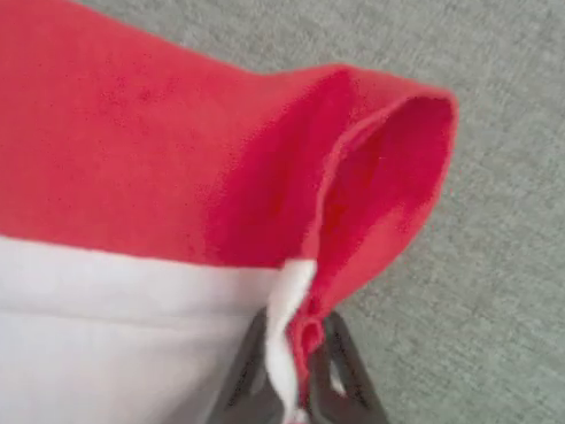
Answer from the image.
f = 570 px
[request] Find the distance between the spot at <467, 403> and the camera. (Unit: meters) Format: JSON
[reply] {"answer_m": 0.099}
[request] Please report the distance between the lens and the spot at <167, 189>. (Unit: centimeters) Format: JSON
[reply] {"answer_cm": 10.3}
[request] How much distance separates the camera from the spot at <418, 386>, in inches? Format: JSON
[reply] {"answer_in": 3.9}
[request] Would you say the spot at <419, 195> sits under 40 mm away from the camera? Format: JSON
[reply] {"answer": false}
